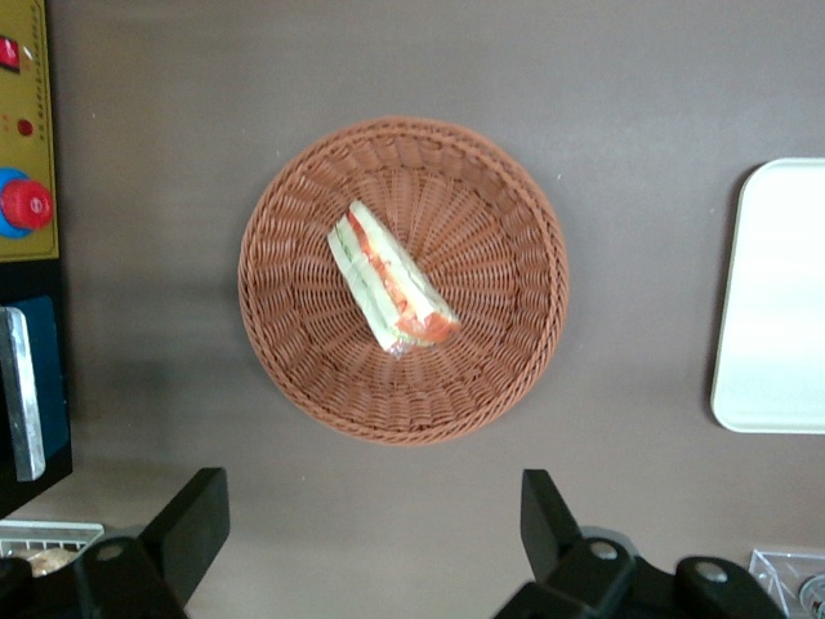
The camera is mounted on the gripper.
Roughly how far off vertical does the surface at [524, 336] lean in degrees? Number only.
36
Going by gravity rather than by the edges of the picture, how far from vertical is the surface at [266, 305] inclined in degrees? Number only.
37
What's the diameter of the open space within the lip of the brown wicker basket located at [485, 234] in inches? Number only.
10.7
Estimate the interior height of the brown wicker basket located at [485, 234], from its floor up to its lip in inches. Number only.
1.8
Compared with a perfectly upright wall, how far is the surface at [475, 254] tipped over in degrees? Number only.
87
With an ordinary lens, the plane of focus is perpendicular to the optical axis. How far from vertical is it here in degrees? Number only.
79
